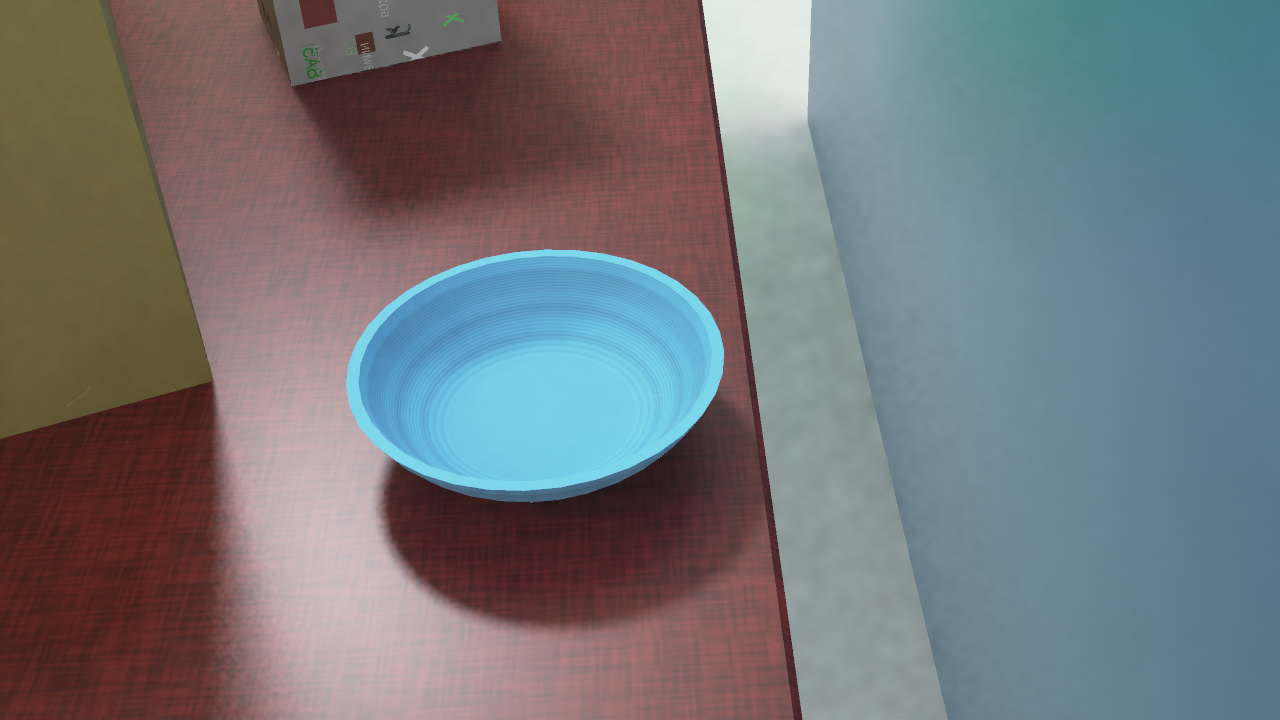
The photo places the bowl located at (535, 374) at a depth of 38 centimeters.
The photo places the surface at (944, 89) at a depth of 102 centimeters.
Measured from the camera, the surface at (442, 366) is 37 centimeters away.
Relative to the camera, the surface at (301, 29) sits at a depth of 50 centimeters.
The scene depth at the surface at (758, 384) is 145 centimeters.
